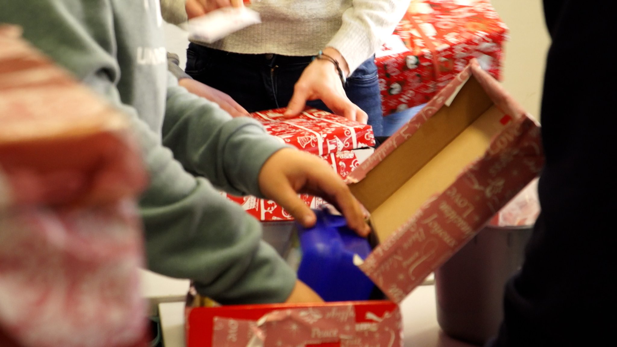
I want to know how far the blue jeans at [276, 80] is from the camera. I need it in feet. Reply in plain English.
The blue jeans at [276, 80] is at a depth of 5.5 feet.
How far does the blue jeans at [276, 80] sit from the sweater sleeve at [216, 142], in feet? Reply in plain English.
Measured in 3D, the distance from the sweater sleeve at [216, 142] to the blue jeans at [276, 80] is 1.7 feet.
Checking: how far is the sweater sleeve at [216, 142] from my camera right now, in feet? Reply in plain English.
The camera is separated from the sweater sleeve at [216, 142] by 3.9 feet.
